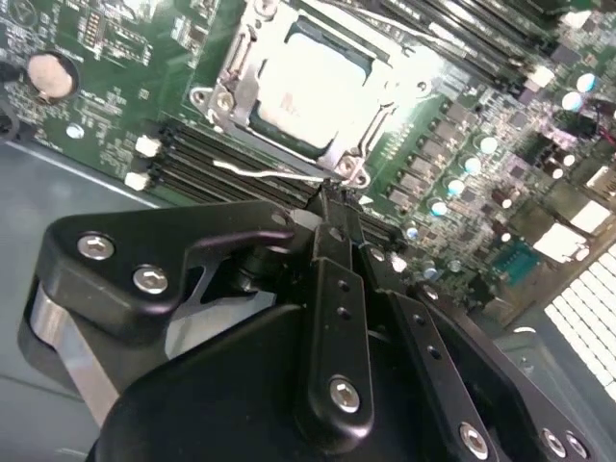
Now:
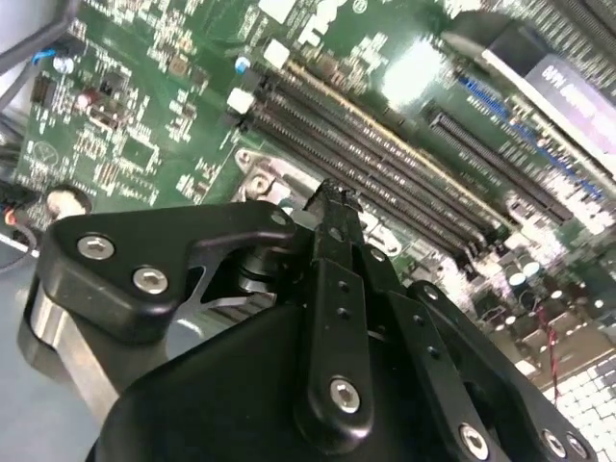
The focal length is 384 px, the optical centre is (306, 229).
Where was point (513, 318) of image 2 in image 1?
[571, 158]
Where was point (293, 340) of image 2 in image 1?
on the gripper
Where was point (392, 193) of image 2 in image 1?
[413, 4]
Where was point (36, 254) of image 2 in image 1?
[21, 148]
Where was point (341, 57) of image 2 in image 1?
out of view
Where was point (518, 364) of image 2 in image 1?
[587, 207]
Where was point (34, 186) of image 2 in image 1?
[13, 59]
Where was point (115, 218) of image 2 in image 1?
on the gripper
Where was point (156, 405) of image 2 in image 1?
on the gripper
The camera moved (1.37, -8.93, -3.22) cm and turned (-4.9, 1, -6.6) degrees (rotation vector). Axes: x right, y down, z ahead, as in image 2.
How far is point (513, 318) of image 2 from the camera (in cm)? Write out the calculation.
Same point in image 1: (571, 158)
Lens distortion: small
With the camera's turn undone = (571, 158) rotated by (4.9, -1, 6.6) degrees = (574, 156)
Parallax in y = 156 - 318 = -162 px
Pixels from centre = 156 - 229 = -73 px
Depth = (focal length · move down - pixels from centre · move ahead) / parallax = (384 · (-8.93) - (-73) · (-3.22)) / (-162) = (-3429.12 - 235.06) / (-162) = -3664.18 / (-162) = 22.6 cm
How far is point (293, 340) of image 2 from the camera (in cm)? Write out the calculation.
Same point in image 1: it moves with the camera, so can't triangulate
Depth by eye ≈ 7.8 cm
